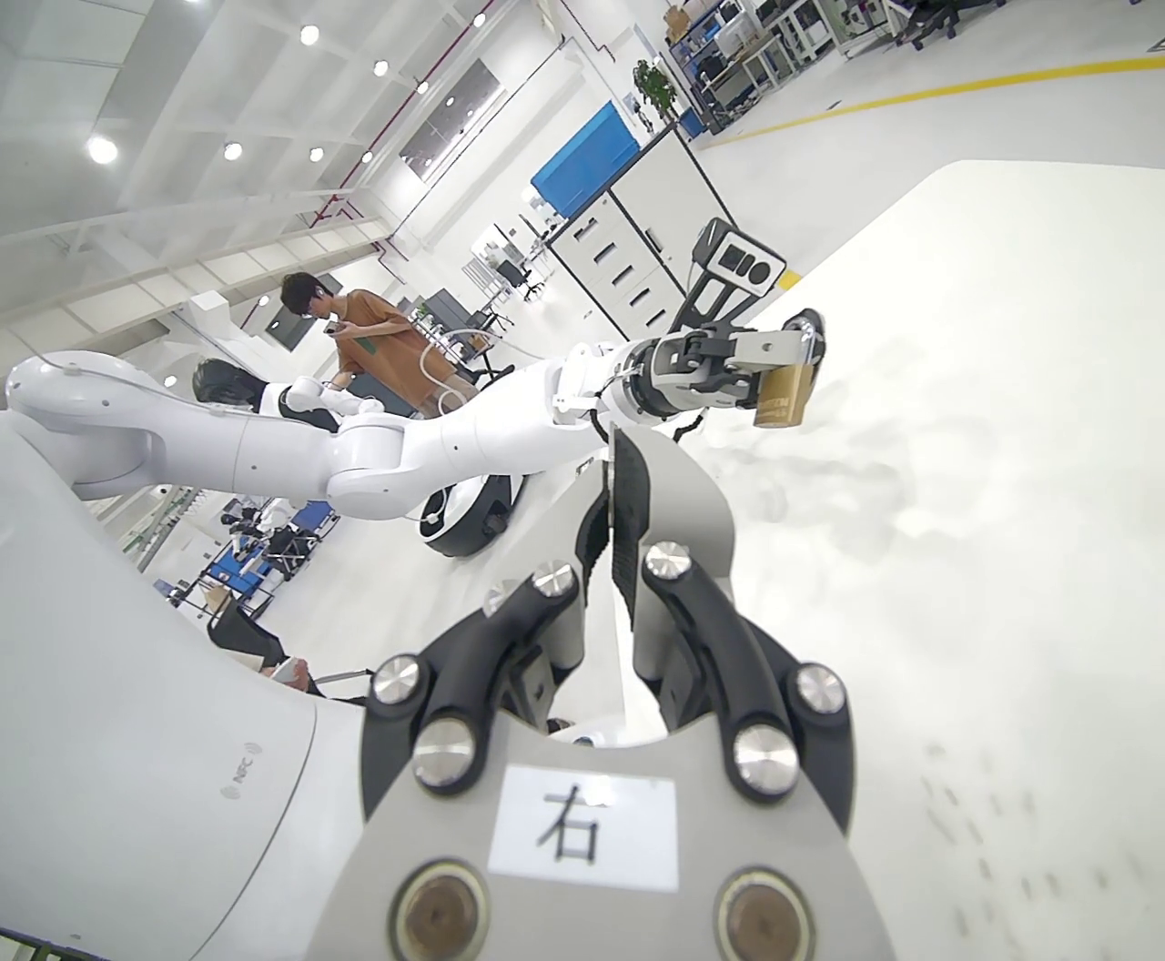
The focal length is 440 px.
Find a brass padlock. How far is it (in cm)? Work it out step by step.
Pixel: (783, 395)
Edges: (779, 427), (788, 365)
Apparent size = sqrt((788 - 779)^2 + (427 - 365)^2) = 63 px
Real size: about 3.5 cm
Depth = focal length * real size / apparent size = 440 * 3.5 / 63 = 24.4 cm
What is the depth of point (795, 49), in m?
4.161
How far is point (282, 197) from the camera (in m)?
5.348
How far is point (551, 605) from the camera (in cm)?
7.8
